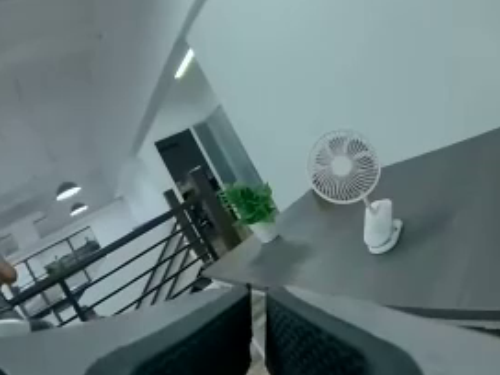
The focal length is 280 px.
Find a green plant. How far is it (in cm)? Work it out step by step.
Position in the image: (252, 203)
Opposite edges: (225, 204), (274, 204)
Apparent size = 274 - 225 = 49 px
Real size ≈ 20.0 cm
Depth = focal length · real size / apparent size = 280 · 20.0 / 49 = 114.3 cm
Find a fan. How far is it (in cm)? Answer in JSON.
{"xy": [342, 160], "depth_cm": 52.5}
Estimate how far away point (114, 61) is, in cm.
320.3
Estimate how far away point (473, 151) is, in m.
0.761
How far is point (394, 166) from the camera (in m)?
1.112
